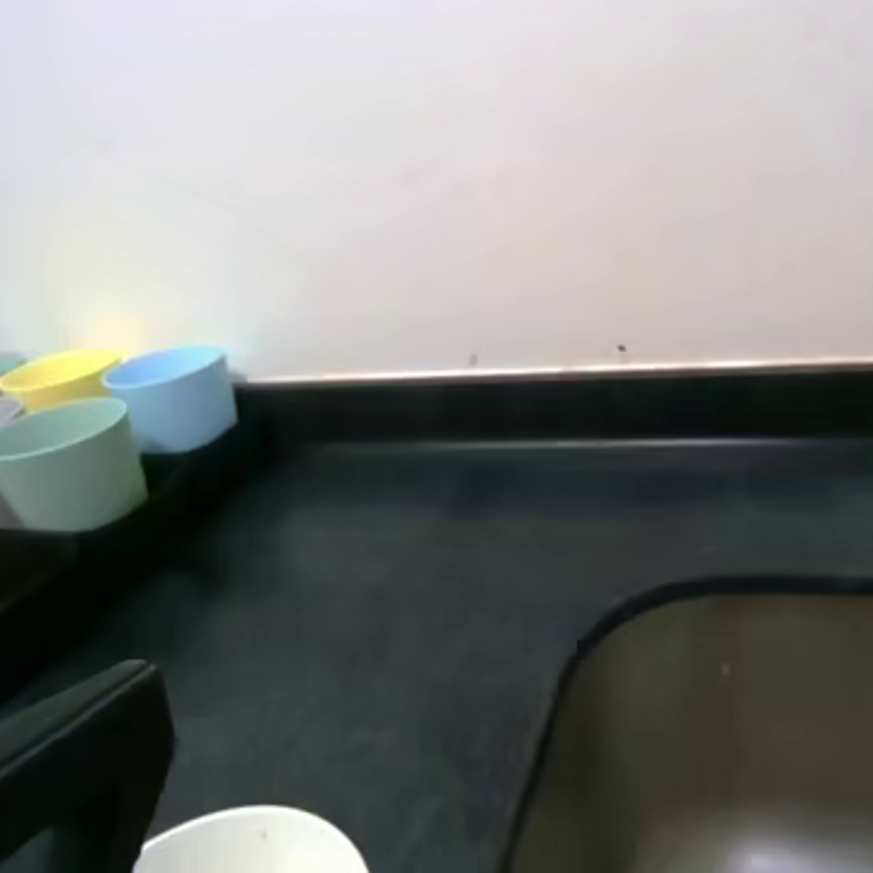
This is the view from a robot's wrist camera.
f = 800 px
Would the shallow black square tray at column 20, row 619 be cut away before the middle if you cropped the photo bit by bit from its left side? yes
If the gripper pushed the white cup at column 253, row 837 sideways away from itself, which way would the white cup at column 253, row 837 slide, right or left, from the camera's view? left
